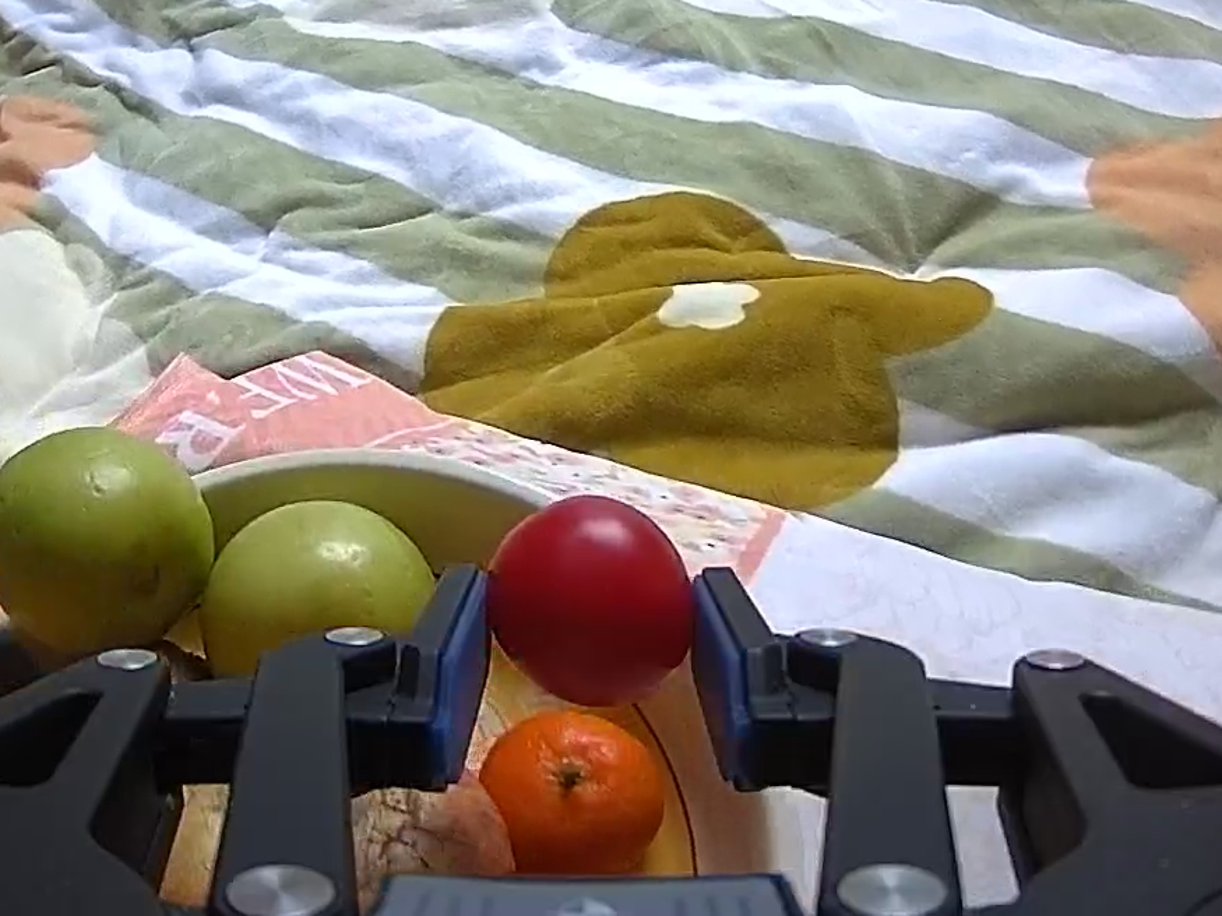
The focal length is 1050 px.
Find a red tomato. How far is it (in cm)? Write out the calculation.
Pixel: (587, 585)
Edges: (517, 525), (666, 674)
Apparent span = sqrt((666 - 517)^2 + (674 - 525)^2) = 211 px
Physical span: about 3.0 cm
Distance = focal length * physical span / apparent span = 1050 * 3.0 / 211 = 14.9 cm
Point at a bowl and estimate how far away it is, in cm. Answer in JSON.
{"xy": [455, 510], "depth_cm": 24.5}
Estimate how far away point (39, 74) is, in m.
0.80
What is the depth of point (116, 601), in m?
0.20
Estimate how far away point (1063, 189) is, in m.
0.63
